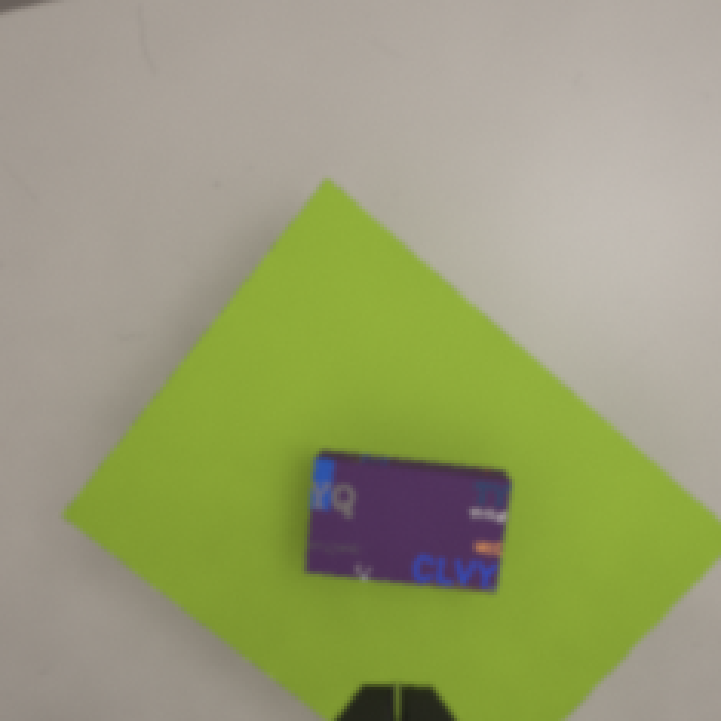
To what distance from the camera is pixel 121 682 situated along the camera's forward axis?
15.59 inches

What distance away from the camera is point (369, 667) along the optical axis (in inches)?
12.39

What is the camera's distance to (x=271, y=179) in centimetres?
38.3

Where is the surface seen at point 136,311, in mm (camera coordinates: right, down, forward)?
(-119, -22, 389)

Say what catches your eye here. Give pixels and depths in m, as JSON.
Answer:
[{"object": "box", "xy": [406, 520], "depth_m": 0.287}]

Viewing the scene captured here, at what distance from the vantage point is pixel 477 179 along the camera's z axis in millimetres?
377

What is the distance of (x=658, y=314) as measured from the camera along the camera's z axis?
0.37m

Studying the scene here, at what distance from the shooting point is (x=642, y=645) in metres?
0.38

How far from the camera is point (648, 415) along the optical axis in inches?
14.75

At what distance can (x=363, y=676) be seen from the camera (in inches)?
12.40
